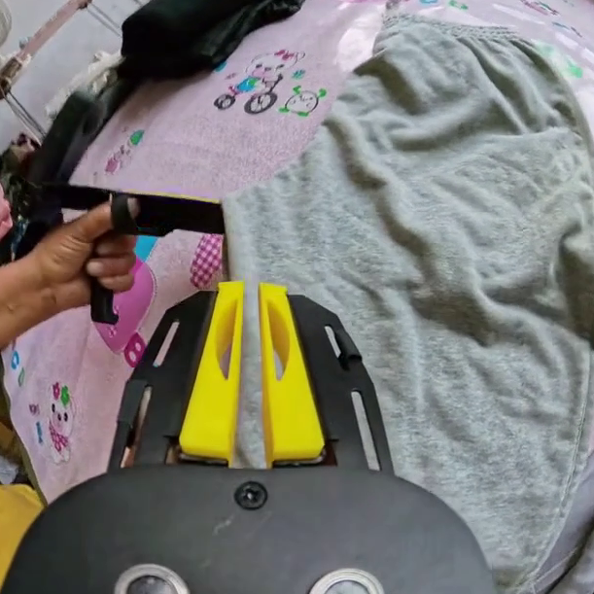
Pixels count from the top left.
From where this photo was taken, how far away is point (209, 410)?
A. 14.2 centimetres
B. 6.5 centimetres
B
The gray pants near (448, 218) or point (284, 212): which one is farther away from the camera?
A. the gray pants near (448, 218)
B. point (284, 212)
B
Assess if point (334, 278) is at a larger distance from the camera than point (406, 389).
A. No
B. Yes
B
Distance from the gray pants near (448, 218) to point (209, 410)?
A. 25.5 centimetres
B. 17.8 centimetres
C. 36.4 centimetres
A
